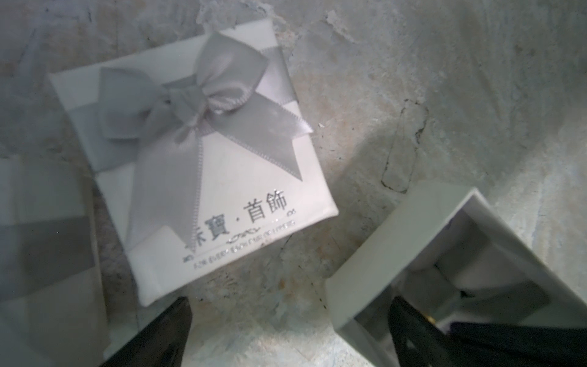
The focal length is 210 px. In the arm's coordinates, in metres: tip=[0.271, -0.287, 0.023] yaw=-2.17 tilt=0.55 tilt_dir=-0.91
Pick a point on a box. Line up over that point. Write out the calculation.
Box: pixel (257, 203)
Going straight down, the gripper lands at: (284, 289)
Error right in the image ≈ -0.015 m
Error up in the image ≈ 0.044 m
Image right, in the arm's axes = (cos(yaw), sin(yaw)) = (cos(-2.17), sin(-2.17)) = (-0.564, -0.826)
Image up, in the arm's axes = (-sin(yaw), cos(yaw)) = (0.826, -0.564)
Move = error right · image right + error up · image up = -0.015 · (-0.564, -0.826) + 0.044 · (0.826, -0.564) = (0.045, -0.012) m
New position = tip + move = (0.271, -0.287) + (0.045, -0.012) = (0.316, -0.299) m
Length of the move = √(0.045² + (-0.012)²) = 0.047 m
Lined up before the move (within 0.02 m)? 0.047 ≥ 0.02, so no
